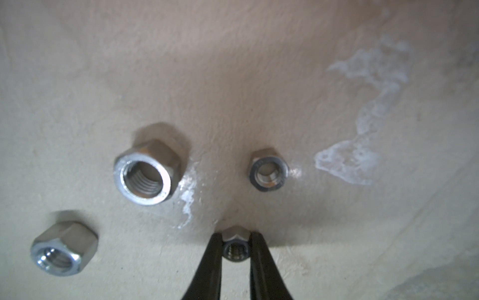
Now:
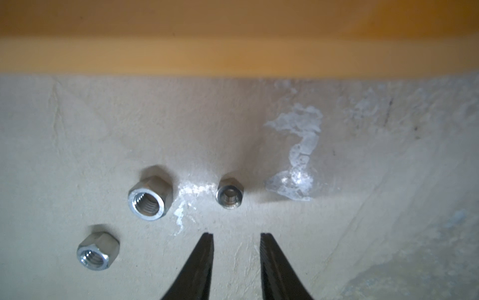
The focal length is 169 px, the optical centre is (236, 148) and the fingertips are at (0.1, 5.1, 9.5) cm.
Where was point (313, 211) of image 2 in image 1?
[372, 199]
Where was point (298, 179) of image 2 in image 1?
[361, 153]
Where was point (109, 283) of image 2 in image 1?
[82, 291]
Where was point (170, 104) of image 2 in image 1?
[189, 19]
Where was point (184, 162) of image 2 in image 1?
[203, 121]
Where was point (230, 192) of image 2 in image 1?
[266, 168]
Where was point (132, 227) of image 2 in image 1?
[117, 215]
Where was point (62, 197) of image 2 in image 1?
[8, 168]
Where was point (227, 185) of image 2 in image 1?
[262, 159]
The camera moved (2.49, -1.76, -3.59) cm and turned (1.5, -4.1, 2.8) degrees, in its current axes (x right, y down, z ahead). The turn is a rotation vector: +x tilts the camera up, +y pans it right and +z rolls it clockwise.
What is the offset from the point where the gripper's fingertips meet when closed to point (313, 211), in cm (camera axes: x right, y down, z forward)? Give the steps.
Same point in image 1: (372, 199)
Lens distortion: small
With the camera's turn undone = (372, 199) rotated by (-1.5, 4.1, -2.8) degrees = (397, 200)
Parallax in x = 397 - 313 = 84 px
Pixels from centre = 397 - 236 = 161 px
Depth = (focal length × move right - pixels from centre × move ahead) / parallax = (169 × 2.49 - 161 × (-3.59)) / 84 = (420.81 - (-577.99)) / 84 = 998.8 / 84 = 11.9 cm
Right of the camera ≈ 5.5 cm
Down from the camera ≈ 4.1 cm
From the fingertips = (right, down, depth) - fingertips = (5.5, 4.1, 11.9) - (0.1, 5.1, 9.5) = (5.4, -1.0, 2.4) cm
Between the fingers? no
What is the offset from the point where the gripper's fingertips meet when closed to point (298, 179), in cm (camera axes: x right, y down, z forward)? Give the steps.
Same point in image 1: (361, 153)
Lens distortion: small
With the camera's turn undone = (361, 153) rotated by (-1.5, 4.1, -2.8) degrees = (381, 151)
Parallax in x = 381 - 298 = 83 px
Pixels from centre = 381 - 236 = 145 px
Depth = (focal length × move right - pixels from centre × move ahead) / parallax = (169 × 2.49 - 145 × (-3.59)) / 83 = (420.81 - (-520.55)) / 83 = 941.36 / 83 = 11.3 cm
Right of the camera ≈ 4.1 cm
Down from the camera ≈ 1.9 cm
From the fingertips = (right, down, depth) - fingertips = (4.1, 1.9, 11.3) - (0.1, 5.1, 9.5) = (4.0, -3.2, 1.8) cm
Between the fingers? no
